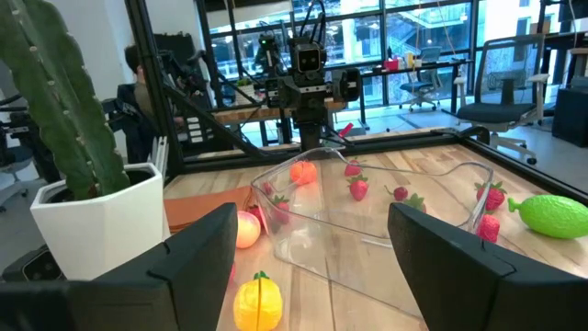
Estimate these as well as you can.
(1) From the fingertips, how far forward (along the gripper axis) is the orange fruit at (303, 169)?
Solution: 37.6 cm
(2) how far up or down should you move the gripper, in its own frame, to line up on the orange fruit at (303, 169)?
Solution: 12.9 cm down
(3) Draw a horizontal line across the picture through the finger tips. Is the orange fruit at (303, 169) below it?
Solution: no
